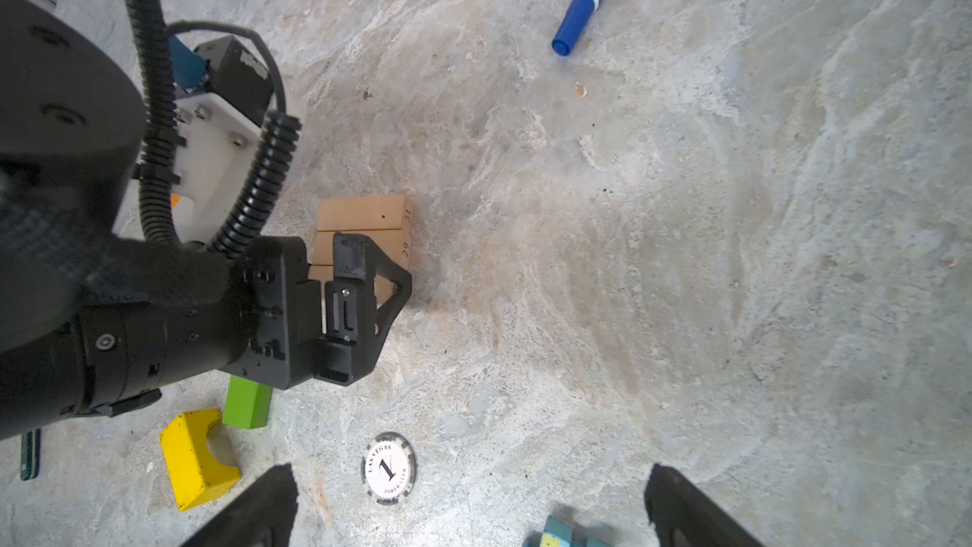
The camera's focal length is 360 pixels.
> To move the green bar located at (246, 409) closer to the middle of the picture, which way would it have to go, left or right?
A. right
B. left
A
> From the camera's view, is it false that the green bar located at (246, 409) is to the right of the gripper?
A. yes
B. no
A
